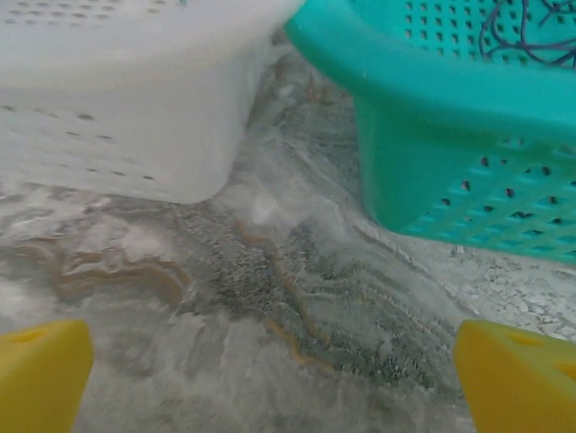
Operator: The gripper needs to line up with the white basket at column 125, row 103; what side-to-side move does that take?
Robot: Left: 3.5 cm
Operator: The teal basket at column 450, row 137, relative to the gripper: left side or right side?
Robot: Right
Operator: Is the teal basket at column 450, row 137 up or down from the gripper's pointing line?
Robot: Up
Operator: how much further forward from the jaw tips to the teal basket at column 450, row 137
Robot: 0.7 cm
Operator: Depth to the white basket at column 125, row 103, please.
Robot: 9.0 cm
